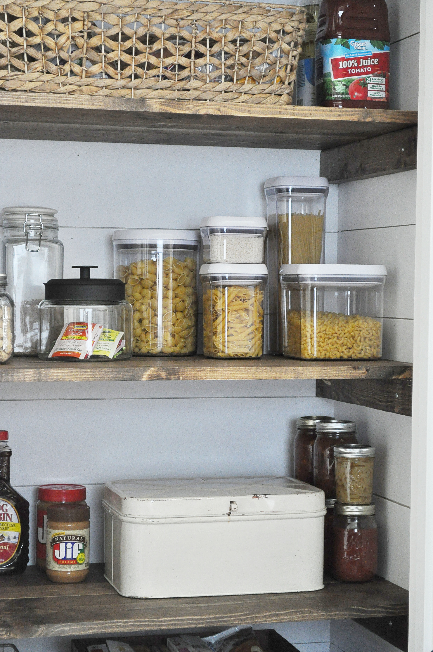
> Please tell me how long the clear plastic pasta container at (292, 235) is. Answer in meters. Number only.
0.31
> Width across the clear plastic pasta container at (292, 235), please. Answer in meters. Number only.
0.10
> What's your best estimate of how long the white container lid at (213, 498) is? Answer in meters. Number only.
0.35
